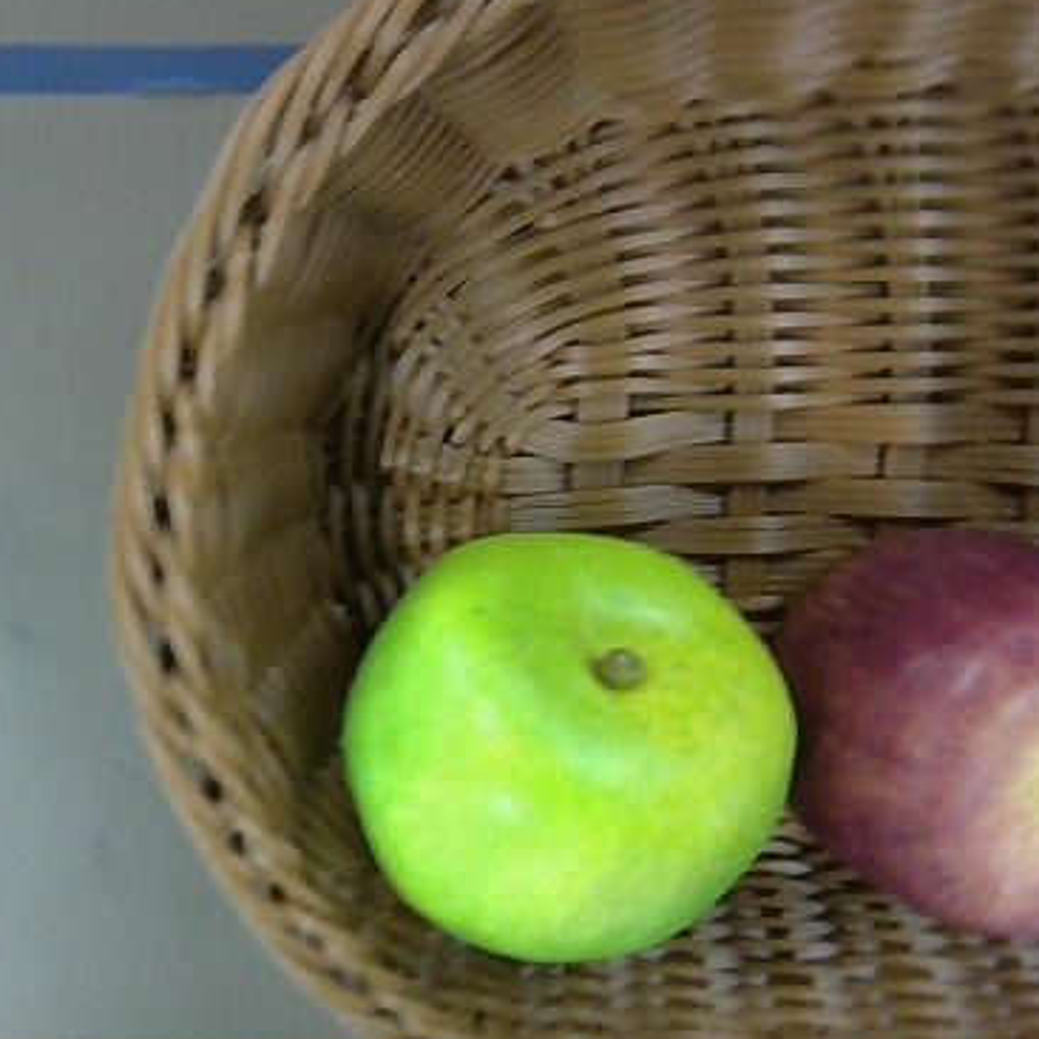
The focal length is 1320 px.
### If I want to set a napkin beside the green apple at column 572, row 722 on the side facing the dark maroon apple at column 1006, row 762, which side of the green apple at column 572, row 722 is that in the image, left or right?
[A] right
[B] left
[A] right

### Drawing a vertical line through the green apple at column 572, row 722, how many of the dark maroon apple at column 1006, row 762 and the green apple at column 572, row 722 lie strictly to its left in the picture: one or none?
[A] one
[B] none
[B] none

